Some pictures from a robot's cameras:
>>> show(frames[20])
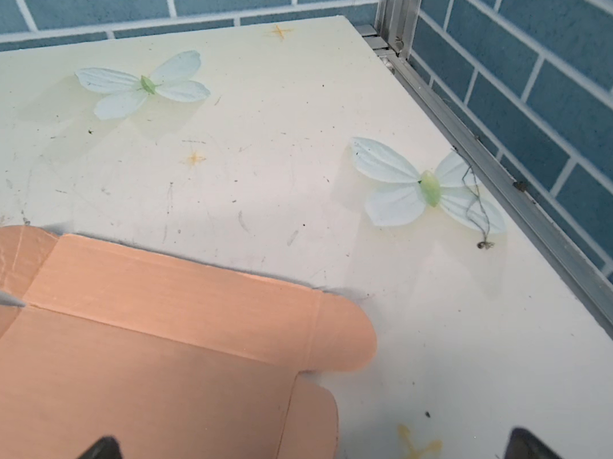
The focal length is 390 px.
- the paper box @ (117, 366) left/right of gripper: left
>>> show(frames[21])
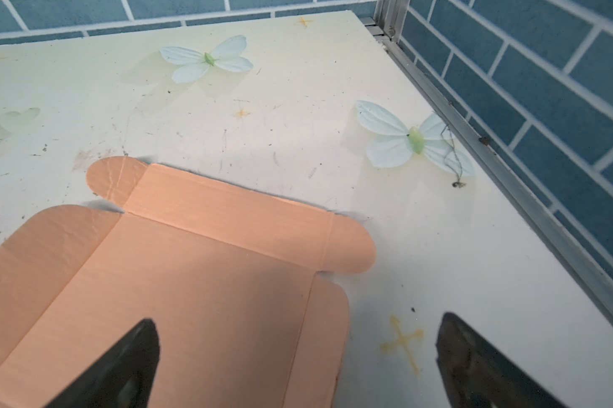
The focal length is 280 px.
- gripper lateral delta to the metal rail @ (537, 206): 0.228 m to the right
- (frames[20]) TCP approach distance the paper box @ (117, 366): 0.072 m
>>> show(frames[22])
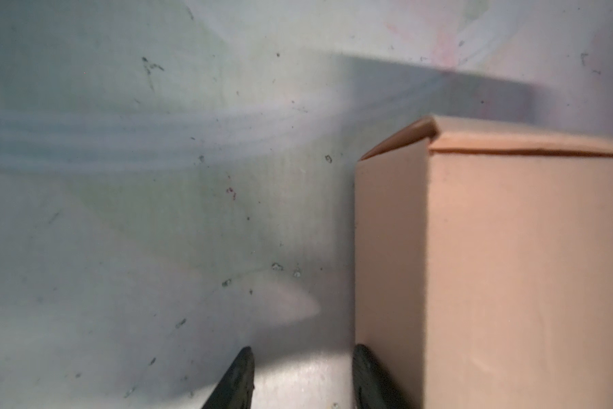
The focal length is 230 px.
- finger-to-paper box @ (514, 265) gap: 0.080 m
